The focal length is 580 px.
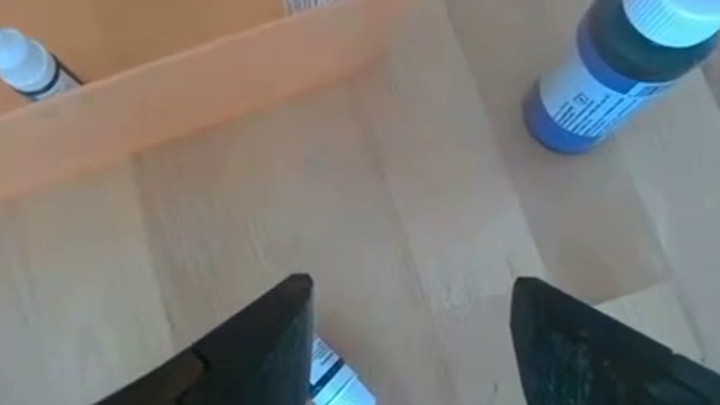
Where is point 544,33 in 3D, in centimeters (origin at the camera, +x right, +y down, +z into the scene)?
(7.7, -7.1, 24.3)

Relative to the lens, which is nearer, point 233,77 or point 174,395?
point 174,395

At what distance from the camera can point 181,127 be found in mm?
223

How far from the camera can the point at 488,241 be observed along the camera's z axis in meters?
0.22

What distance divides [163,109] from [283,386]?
144 mm

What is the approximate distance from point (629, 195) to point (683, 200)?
0.02 meters

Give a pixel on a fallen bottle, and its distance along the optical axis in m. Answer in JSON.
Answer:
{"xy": [345, 395], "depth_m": 0.194}

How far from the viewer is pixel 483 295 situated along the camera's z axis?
217mm

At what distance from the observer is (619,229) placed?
22.4 centimetres

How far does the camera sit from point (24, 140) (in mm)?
182

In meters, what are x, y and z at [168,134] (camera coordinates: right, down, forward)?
(-0.074, -0.026, 0.224)

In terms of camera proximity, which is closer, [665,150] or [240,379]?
[240,379]

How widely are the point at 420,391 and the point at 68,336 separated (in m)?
0.13

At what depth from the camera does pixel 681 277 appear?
22.0cm

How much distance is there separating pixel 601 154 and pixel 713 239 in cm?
5.4

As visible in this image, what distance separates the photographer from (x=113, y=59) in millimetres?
238

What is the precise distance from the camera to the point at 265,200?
0.23m
